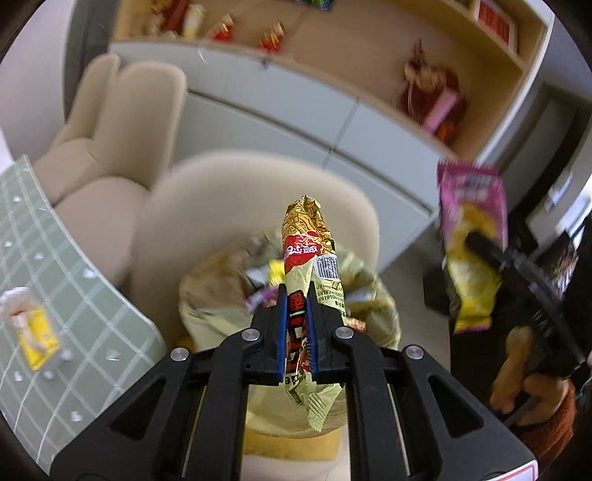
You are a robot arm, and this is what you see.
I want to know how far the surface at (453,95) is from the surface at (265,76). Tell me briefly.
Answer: Roughly 0.628 meters in a straight line.
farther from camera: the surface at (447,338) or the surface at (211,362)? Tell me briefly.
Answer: The surface at (447,338) sits farther back.
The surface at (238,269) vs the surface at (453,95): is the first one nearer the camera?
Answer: yes
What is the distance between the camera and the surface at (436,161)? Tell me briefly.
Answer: The camera is 0.579 meters from the surface at (436,161).
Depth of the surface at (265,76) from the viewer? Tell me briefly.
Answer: Maybe 0.571 meters.
